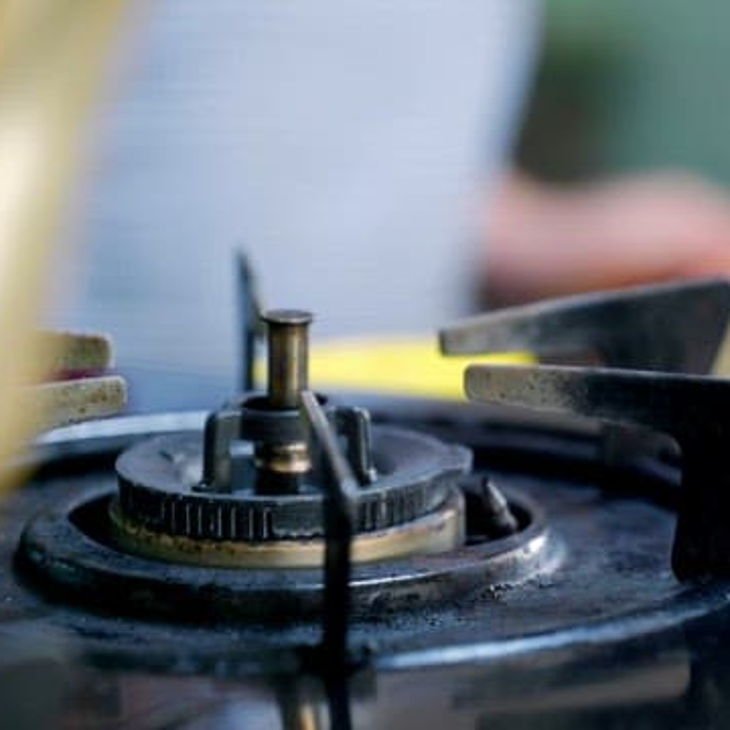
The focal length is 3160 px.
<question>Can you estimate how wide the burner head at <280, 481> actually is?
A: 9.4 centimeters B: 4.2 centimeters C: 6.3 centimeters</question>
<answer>A</answer>
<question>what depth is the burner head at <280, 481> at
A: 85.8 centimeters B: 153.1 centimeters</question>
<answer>A</answer>
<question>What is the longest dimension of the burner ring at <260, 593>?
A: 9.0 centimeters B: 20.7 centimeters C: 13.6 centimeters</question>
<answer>C</answer>
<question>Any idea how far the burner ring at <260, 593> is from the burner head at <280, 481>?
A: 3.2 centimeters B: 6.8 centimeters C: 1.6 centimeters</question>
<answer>B</answer>
